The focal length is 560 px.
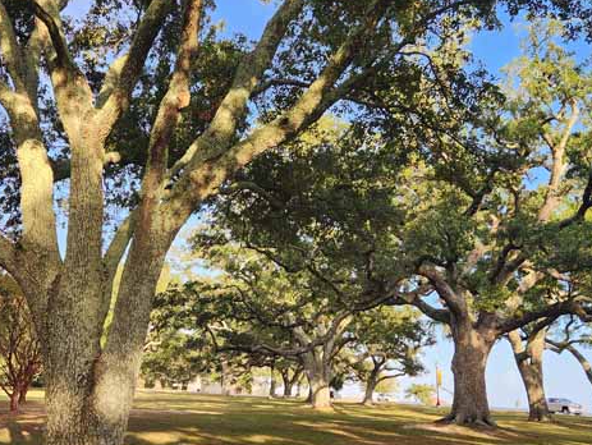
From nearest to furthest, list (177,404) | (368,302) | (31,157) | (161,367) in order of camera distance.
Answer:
1. (31,157)
2. (368,302)
3. (177,404)
4. (161,367)

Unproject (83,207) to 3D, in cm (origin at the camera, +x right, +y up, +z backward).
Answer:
(-267, 18, -683)

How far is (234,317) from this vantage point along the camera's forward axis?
23.3 meters

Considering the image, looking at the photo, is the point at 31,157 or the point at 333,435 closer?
the point at 31,157

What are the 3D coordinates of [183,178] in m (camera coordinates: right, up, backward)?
(-1.46, 0.57, -7.11)

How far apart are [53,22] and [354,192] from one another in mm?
7716

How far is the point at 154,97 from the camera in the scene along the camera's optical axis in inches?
449

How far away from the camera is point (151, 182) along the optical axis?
7003 millimetres

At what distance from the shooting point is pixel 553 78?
23.6 metres

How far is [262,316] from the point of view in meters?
23.9

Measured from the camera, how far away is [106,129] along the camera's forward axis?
24.0 feet

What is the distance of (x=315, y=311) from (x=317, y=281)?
11.5m

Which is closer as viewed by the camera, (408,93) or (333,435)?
(408,93)

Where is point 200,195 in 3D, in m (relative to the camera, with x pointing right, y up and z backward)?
(-1.25, 0.36, -7.14)

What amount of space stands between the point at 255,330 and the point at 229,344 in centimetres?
143

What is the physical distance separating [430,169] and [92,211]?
57.1ft

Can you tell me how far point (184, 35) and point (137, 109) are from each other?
4.43 meters

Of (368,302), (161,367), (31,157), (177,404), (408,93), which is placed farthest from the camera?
(161,367)

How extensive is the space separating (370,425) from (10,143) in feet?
55.5

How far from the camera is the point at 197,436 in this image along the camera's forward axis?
15428 mm

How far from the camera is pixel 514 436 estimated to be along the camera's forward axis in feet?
63.7

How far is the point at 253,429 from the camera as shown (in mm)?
18532

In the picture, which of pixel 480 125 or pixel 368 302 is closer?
pixel 480 125
